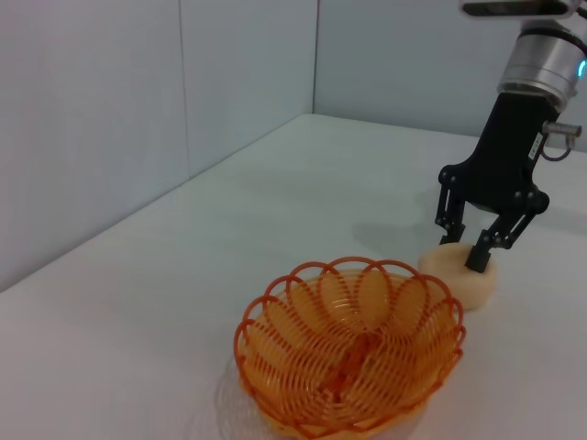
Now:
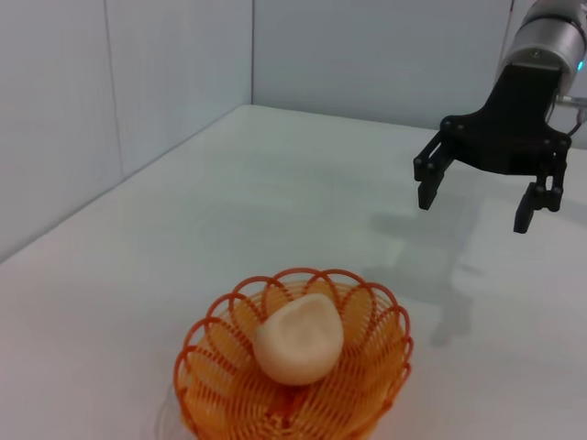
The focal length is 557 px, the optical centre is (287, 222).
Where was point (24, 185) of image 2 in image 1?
[102, 174]
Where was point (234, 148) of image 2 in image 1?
[294, 153]
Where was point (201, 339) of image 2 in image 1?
[259, 315]
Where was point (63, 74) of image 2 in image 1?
[142, 74]
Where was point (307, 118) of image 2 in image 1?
[366, 127]
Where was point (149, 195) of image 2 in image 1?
[213, 192]
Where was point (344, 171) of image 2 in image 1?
[401, 177]
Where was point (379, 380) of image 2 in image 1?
[430, 366]
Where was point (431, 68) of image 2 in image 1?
[493, 79]
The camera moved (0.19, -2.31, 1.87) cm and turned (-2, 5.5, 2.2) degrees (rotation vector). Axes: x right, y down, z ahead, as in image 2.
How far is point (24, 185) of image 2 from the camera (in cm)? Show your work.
Match in image 1: (102, 174)
Lens distortion: small
Corrected for the turn = (102, 174) rotated by (2, -5.5, -2.2) degrees = (38, 161)
Disparity in y = 161 − 185 = -24 px
Pixels from centre = 161 − 222 = -61 px
Depth = (focal length × move down − pixels from centre × move ahead) / disparity = (557 × (-2.31) − (-61) × 1.87) / (-24) = (-1286.67 − (-114.07)) / (-24) = -1172.6 / (-24) = 48.9 cm
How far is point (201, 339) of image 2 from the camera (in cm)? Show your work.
Match in image 1: (259, 315)
Lens distortion: small
Corrected for the turn = (259, 315) rotated by (2, -5.5, -2.2) degrees = (209, 298)
Disparity in y = 298 − 339 = -41 px
Pixels from centre = 298 − 222 = 76 px
Depth = (focal length × move down − pixels from centre × move ahead) / disparity = (557 × (-2.31) − 76 × 1.87) / (-41) = (-1286.67 − 142.12) / (-41) = -1428.79 / (-41) = 34.8 cm
